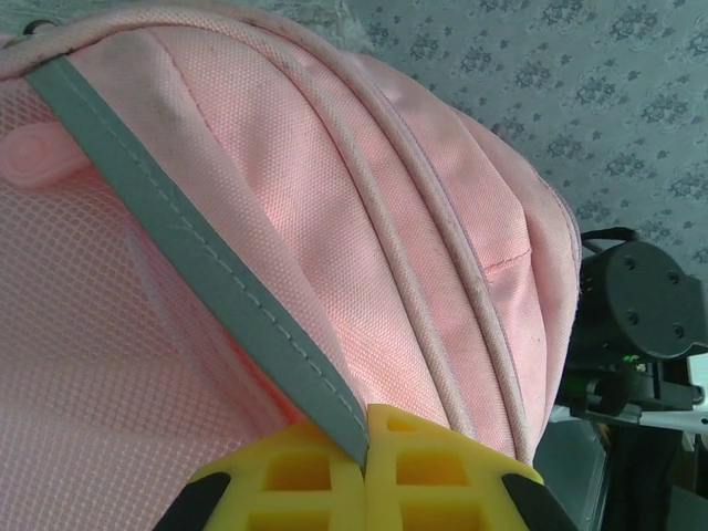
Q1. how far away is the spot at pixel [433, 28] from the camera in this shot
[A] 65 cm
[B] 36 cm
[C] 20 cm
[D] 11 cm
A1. [A]

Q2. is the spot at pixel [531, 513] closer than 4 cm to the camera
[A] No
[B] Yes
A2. [A]

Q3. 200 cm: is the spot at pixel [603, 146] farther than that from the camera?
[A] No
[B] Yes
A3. [A]

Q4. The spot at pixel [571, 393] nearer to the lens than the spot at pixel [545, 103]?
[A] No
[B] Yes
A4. [B]

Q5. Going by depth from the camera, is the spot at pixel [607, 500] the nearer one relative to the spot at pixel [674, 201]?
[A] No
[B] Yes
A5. [A]

